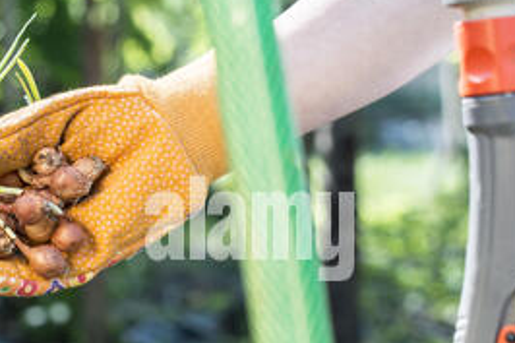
I'd like the distance from the camera to the glove cuff. No need to be exact. Say it as you would aloud.
Answer: Ninety-six centimetres
Straight-line distance, the glove cuff at (x=190, y=111) to the yellow garden glove at (x=80, y=128)? No need to be exact. Say it as you would aloud.
Answer: Seven centimetres
So how far away from us is the yellow garden glove in this picture? No need to be exact. Say it as you would aloud.
Answer: Ninety-seven centimetres
